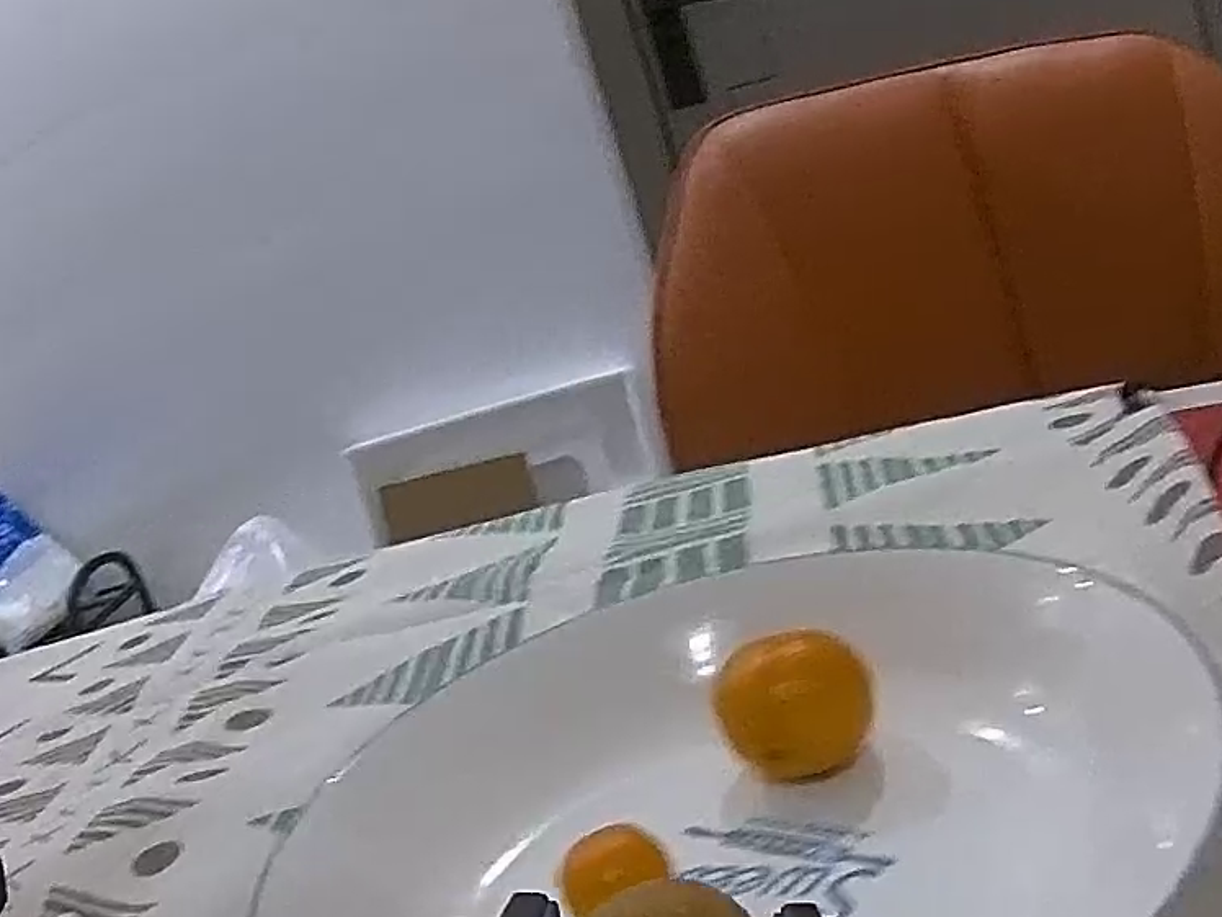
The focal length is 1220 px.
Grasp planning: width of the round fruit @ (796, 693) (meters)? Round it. Best guess: 0.04 m.
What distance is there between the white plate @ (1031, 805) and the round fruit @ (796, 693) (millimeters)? About 61 mm apart.
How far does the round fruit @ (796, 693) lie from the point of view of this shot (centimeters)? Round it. I'd estimate 28 cm.
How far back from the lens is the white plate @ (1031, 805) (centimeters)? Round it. It's roughly 25 cm from the lens.
